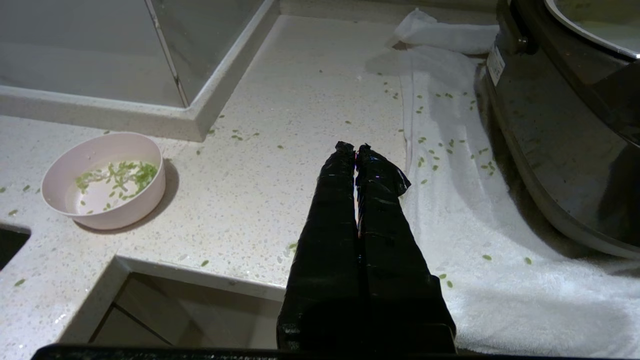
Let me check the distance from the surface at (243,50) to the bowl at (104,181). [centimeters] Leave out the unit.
30
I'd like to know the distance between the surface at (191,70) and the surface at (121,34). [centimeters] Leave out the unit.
8
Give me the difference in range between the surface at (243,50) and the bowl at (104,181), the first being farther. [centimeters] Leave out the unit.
15
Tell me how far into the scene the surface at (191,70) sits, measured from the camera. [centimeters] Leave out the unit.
42
